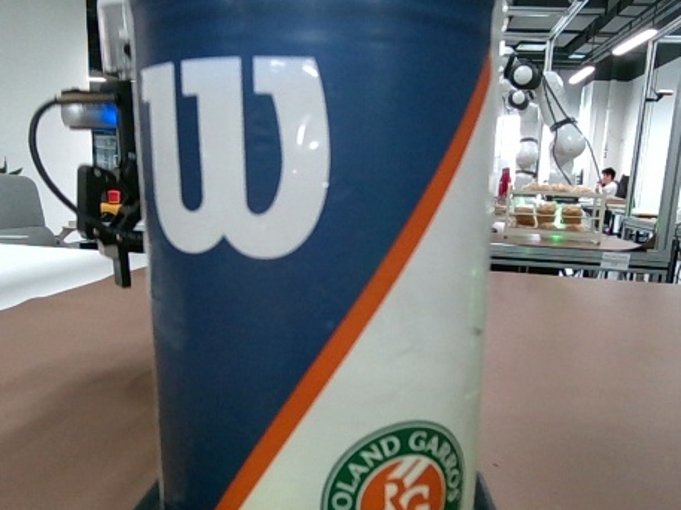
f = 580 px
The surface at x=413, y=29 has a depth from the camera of 9.0cm.
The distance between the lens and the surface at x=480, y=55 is 9.7cm.
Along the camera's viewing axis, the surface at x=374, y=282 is 9.3cm out.
